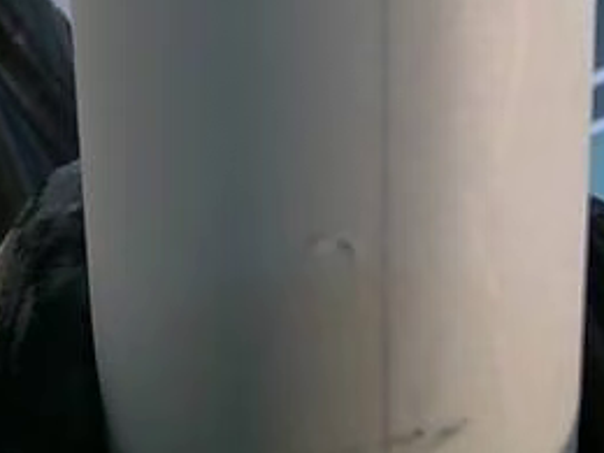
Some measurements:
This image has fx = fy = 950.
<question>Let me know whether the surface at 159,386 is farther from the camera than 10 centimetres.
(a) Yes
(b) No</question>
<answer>b</answer>
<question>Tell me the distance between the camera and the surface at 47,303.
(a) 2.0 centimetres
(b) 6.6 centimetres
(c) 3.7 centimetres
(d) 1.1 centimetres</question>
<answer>b</answer>
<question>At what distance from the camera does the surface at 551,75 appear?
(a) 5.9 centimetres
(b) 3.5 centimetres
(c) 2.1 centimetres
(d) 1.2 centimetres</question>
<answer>a</answer>
